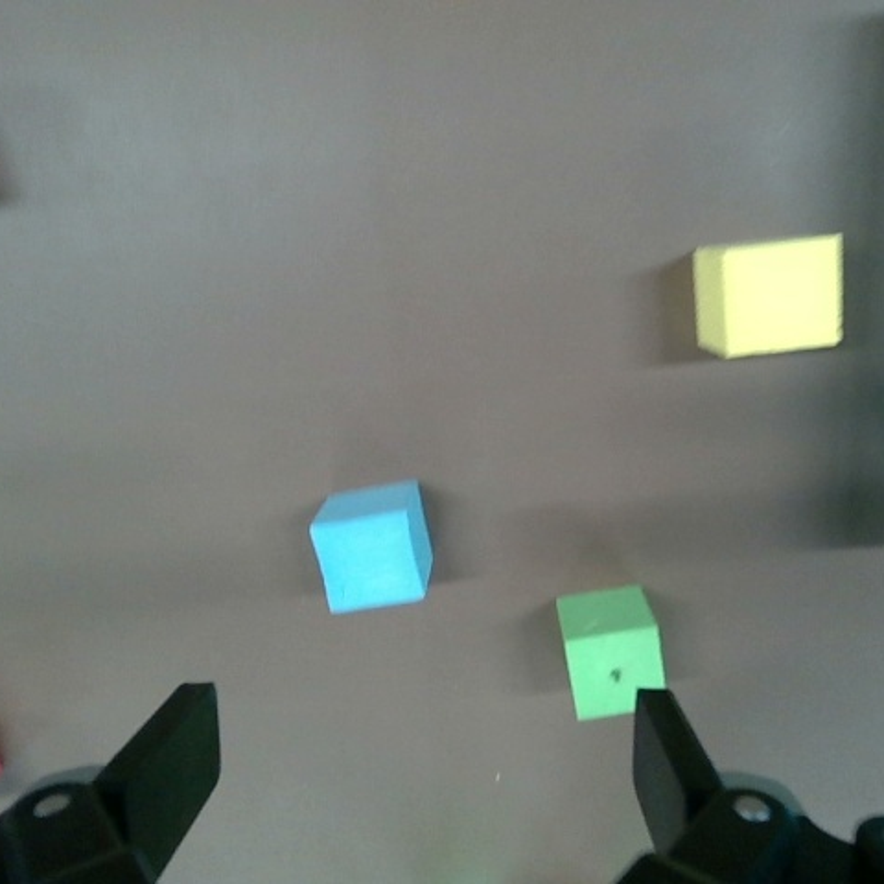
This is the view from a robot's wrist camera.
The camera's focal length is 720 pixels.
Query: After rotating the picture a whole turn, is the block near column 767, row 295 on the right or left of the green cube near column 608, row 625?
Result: Right
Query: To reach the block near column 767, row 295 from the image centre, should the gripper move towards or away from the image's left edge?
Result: Away from
